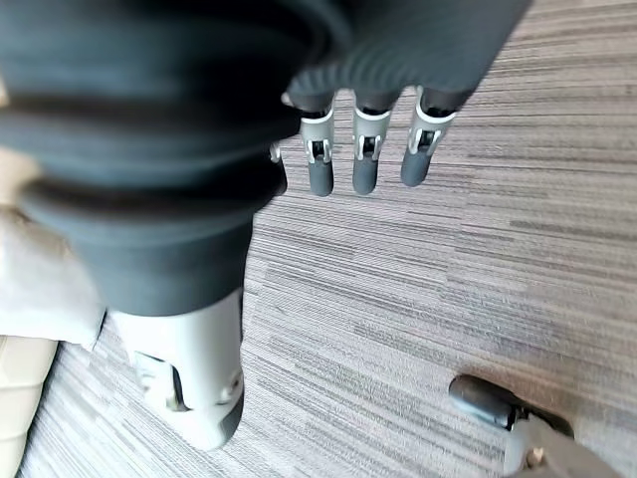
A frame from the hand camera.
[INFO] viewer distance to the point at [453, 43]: 7.5 centimeters
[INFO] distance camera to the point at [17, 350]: 112.7 centimeters
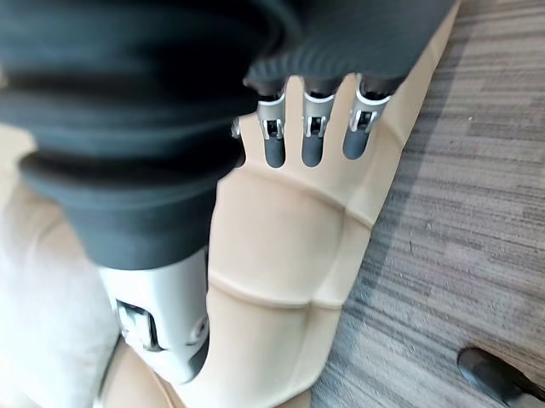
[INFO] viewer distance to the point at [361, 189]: 55.9 centimeters
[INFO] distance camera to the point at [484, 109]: 58.4 centimeters
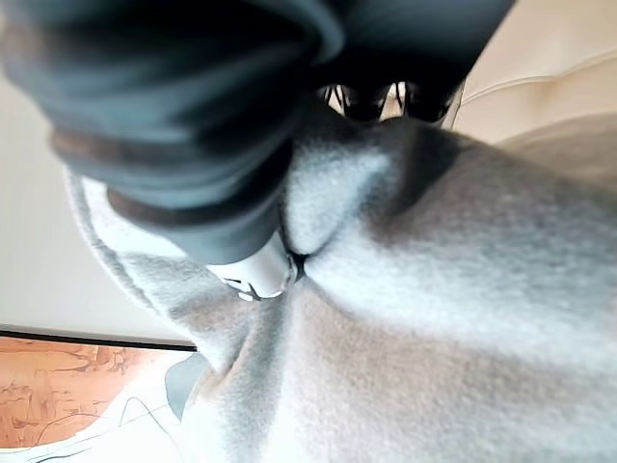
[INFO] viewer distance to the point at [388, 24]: 6.3 centimeters
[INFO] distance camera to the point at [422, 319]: 9.0 centimeters
